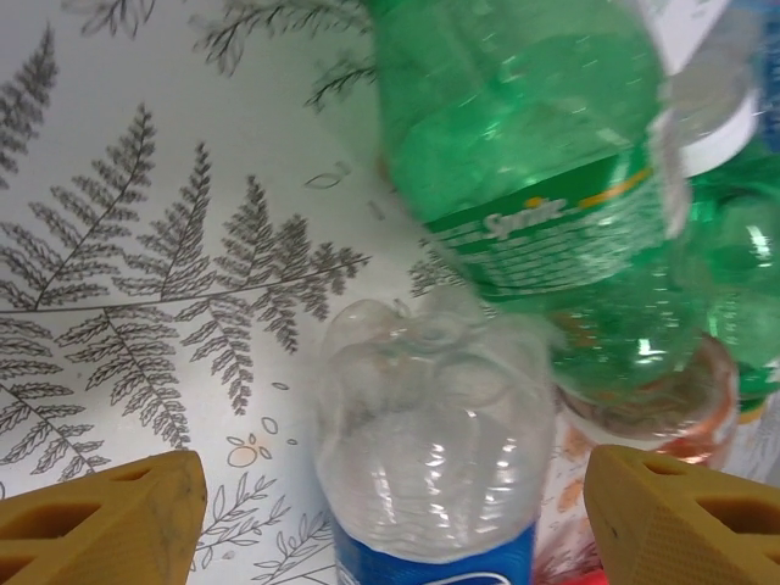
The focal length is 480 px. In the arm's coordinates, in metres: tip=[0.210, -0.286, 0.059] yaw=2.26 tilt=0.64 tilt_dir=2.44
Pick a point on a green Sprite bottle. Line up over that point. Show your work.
Green Sprite bottle: at (536, 159)
Spot straight below the gripper: (368, 447)
Error right in the image ≈ 0.031 m
Error up in the image ≈ 0.058 m
Image right, in the arm's axes = (cos(yaw), sin(yaw)) = (cos(2.26), sin(2.26)) = (-0.636, 0.772)
Image up, in the arm's axes = (-sin(yaw), cos(yaw)) = (-0.772, -0.636)
Move = error right × image right + error up × image up = 0.031 × (-0.636, 0.772) + 0.058 × (-0.772, -0.636) = (-0.064, -0.013) m
Target = tip + move = (0.210, -0.286) + (-0.064, -0.013) = (0.146, -0.299) m
Length of the move = √((-0.064)² + (-0.013)²) = 0.065 m
Lined up to begin with (within 0.02 m)? 0.065 ≥ 0.02, so no
